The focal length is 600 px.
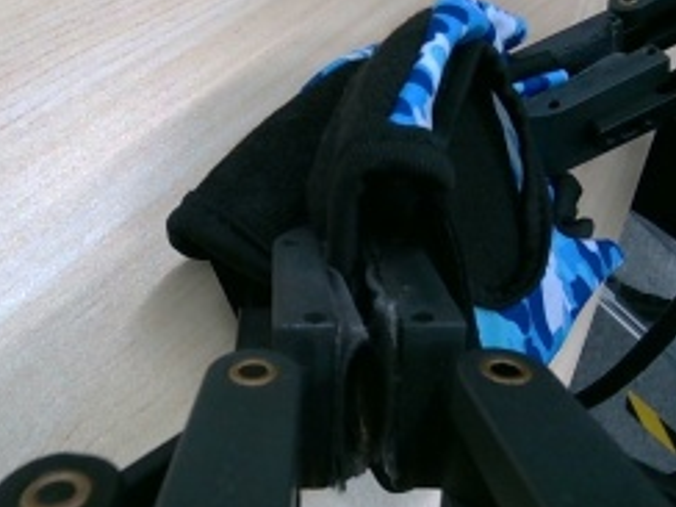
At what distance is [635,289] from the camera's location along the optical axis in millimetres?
1307

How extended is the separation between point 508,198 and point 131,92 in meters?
0.089

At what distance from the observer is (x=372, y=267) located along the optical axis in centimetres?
9.0

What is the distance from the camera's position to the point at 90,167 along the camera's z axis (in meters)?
0.126

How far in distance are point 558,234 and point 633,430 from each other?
3.822 ft

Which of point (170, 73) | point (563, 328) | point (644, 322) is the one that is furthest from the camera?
point (644, 322)

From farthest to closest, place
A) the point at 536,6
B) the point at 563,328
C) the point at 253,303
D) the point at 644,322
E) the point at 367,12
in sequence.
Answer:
1. the point at 644,322
2. the point at 536,6
3. the point at 367,12
4. the point at 563,328
5. the point at 253,303

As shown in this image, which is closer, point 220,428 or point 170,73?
point 220,428

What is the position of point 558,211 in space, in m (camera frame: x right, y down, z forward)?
(0.053, -0.010, 0.150)

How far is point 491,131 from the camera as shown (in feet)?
0.399

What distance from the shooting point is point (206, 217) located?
100mm

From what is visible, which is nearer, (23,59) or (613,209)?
(23,59)

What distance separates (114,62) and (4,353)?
0.248 ft

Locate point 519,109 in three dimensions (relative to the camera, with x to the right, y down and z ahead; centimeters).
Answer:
(3.7, -2.9, 12.4)

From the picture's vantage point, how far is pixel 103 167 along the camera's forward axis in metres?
0.128

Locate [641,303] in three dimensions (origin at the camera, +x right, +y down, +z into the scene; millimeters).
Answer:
(613, 100, 1268)

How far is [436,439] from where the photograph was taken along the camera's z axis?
8.0 centimetres

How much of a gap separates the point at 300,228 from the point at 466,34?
49 mm

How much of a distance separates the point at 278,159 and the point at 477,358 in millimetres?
54

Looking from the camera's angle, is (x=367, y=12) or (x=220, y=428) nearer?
(x=220, y=428)

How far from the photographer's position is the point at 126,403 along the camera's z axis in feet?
0.358

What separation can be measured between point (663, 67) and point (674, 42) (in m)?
0.032

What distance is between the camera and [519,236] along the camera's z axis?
0.402 ft
